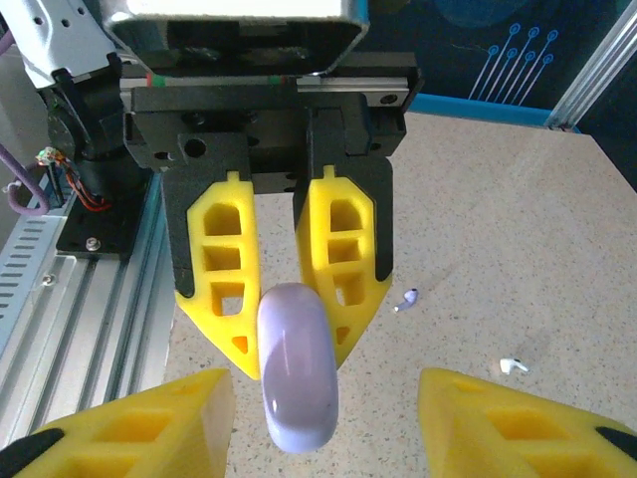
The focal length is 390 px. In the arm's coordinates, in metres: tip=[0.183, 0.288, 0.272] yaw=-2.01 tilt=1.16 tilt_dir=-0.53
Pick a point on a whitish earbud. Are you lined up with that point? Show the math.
Whitish earbud: pixel (508, 365)
Going straight down, the gripper lands at: (320, 396)
Offset right in the image ≈ 0.240 m
Offset up in the image ≈ 0.120 m
Image right, in the arm's axes = (cos(yaw), sin(yaw)) = (cos(-2.01), sin(-2.01)) = (-0.425, -0.905)
Image up, in the arm's axes = (-sin(yaw), cos(yaw)) = (0.905, -0.425)
Move = offset right × image right + offset up × image up = 0.240 × (-0.425, -0.905) + 0.120 × (0.905, -0.425) = (0.007, -0.268) m
New position = tip + move = (0.183, 0.288) + (0.007, -0.268) = (0.190, 0.020) m
Distance to move = √(0.007² + (-0.268)²) = 0.268 m
Lined up (within 0.02 m)? 0.268 ≥ 0.02, so no
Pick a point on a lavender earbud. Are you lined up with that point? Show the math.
Lavender earbud: pixel (406, 298)
Going straight down, the gripper lands at: (320, 396)
Offset right in the image ≈ 0.144 m
Offset up in the image ≈ 0.192 m
Image right, in the arm's axes = (cos(yaw), sin(yaw)) = (cos(-2.01), sin(-2.01)) = (-0.425, -0.905)
Image up, in the arm's axes = (-sin(yaw), cos(yaw)) = (0.905, -0.425)
Move = offset right × image right + offset up × image up = 0.144 × (-0.425, -0.905) + 0.192 × (0.905, -0.425) = (0.113, -0.212) m
New position = tip + move = (0.183, 0.288) + (0.113, -0.212) = (0.296, 0.076) m
Distance to move = √(0.113² + (-0.212)²) = 0.240 m
Lined up (within 0.02 m)? 0.240 ≥ 0.02, so no
